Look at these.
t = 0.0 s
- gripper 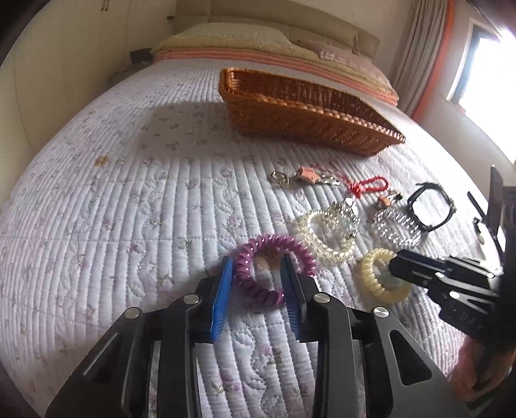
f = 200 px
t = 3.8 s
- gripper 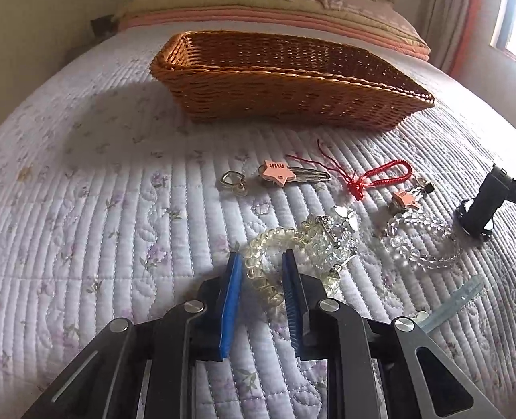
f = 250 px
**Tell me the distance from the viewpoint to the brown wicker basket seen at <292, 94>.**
18.5 cm

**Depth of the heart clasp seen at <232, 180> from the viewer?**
17.0 cm

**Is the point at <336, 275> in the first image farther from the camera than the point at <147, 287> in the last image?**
yes

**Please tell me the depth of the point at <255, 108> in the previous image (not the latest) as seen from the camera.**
18.9 cm

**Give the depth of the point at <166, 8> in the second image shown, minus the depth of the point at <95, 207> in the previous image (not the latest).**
62.2 cm

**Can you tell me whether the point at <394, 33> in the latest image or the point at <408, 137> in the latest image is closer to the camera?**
the point at <408, 137> in the latest image

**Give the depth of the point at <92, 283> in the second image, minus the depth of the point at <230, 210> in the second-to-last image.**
-5.0 cm

